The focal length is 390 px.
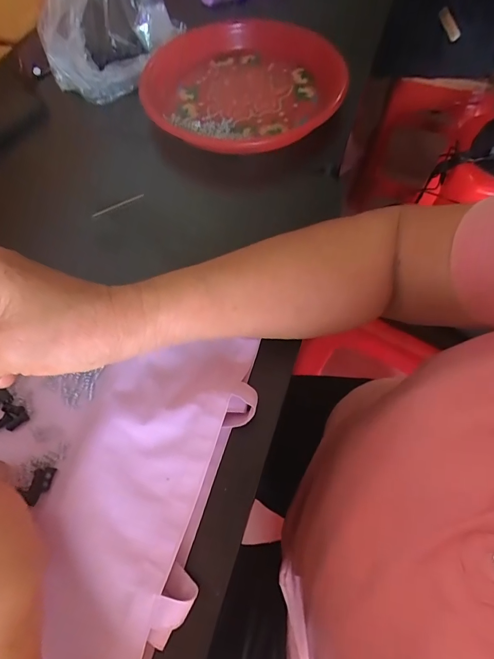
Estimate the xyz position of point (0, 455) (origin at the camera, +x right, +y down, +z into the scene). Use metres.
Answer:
(-0.185, 0.095, 0.290)

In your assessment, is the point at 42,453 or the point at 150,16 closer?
the point at 42,453

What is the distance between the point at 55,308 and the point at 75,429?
135 millimetres

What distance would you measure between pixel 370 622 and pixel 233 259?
24.5cm

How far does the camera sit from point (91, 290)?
22.0cm

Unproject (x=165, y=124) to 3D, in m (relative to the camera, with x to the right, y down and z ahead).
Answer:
(-0.090, -0.226, 0.426)

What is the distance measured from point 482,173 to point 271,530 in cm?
79.7

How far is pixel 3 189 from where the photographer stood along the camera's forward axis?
557mm

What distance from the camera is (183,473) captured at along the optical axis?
0.268 m

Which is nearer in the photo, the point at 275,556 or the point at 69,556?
the point at 69,556

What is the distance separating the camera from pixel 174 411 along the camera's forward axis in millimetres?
283

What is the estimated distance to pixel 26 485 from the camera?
28.0 centimetres

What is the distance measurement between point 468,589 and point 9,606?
0.224 m

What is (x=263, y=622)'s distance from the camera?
0.442 meters

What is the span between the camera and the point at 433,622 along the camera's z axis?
197 mm

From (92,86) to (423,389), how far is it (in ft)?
1.561

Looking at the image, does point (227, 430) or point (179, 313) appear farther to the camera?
point (227, 430)

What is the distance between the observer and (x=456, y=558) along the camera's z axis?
19.7cm

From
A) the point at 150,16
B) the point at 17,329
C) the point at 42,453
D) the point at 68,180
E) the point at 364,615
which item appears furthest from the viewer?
the point at 68,180

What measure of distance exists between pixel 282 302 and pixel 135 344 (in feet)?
0.346

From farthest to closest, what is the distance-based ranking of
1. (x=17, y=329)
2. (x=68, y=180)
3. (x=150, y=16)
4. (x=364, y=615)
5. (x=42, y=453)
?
(x=68, y=180) → (x=150, y=16) → (x=42, y=453) → (x=364, y=615) → (x=17, y=329)

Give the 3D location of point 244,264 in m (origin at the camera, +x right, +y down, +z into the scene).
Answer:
(-0.002, -0.046, 0.274)

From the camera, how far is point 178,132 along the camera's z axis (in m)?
0.416
